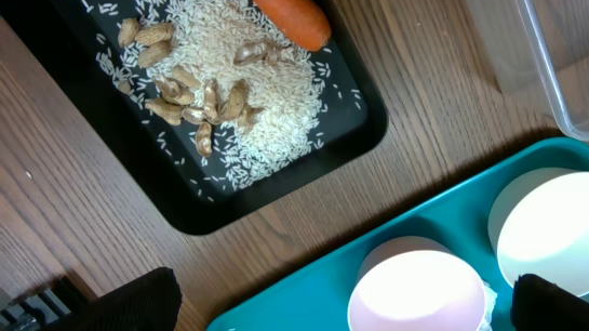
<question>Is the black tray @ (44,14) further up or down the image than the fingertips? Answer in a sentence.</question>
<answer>The black tray @ (44,14) is further up in the image.</answer>
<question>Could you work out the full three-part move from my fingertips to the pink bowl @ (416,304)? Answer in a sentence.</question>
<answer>In the tool frame, the pink bowl @ (416,304) is offset from the fingertips by 7.0cm to the right, 20.8cm down and 18.1cm forward.</answer>
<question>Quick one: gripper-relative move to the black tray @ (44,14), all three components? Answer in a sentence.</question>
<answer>The end effector reaches the black tray @ (44,14) with its fingertips after moving 21.1cm to the left, 5.8cm up and 19.2cm forward.</answer>
